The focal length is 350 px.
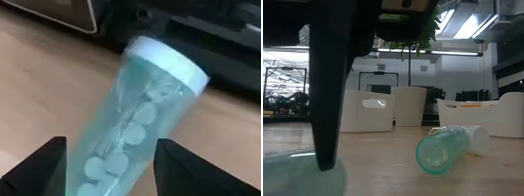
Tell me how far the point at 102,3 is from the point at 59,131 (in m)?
0.052

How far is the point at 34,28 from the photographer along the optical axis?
13.9cm

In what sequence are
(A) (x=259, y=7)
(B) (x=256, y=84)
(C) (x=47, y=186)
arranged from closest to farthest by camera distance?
(C) (x=47, y=186) → (A) (x=259, y=7) → (B) (x=256, y=84)

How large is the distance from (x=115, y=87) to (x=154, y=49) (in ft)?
0.057

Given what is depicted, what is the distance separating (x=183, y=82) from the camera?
10.7 centimetres

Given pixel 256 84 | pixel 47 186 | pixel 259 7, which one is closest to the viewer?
pixel 47 186

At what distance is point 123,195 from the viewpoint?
0.117 meters

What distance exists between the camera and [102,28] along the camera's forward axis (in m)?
0.119

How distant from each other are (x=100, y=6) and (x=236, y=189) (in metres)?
0.064

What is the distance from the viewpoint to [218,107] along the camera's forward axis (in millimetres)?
130

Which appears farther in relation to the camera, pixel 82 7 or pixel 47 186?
pixel 82 7

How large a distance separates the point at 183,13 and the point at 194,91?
0.079ft

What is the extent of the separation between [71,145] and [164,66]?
0.159 feet

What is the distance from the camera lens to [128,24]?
0.412 ft

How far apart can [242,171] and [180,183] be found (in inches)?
1.87

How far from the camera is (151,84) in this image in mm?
106

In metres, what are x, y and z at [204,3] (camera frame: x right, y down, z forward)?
(0.020, -0.026, 0.100)

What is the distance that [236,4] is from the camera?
0.323ft

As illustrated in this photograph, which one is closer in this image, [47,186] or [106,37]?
[47,186]

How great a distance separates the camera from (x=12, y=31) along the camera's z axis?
0.455ft

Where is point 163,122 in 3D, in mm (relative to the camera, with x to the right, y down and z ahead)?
(10, 8, 111)

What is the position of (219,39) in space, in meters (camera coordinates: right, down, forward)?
(0.031, -0.021, 0.129)
